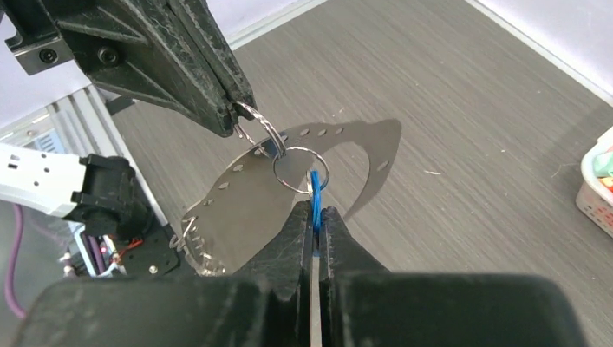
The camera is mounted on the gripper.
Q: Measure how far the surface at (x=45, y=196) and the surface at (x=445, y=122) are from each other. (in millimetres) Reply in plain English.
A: They're about 565 millimeters apart.
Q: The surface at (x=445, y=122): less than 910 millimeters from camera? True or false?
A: True
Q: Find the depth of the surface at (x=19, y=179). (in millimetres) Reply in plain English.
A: It's roughly 403 millimeters from the lens.
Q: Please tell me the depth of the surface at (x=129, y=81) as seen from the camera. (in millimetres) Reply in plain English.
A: The surface at (x=129, y=81) sits about 149 millimeters away.
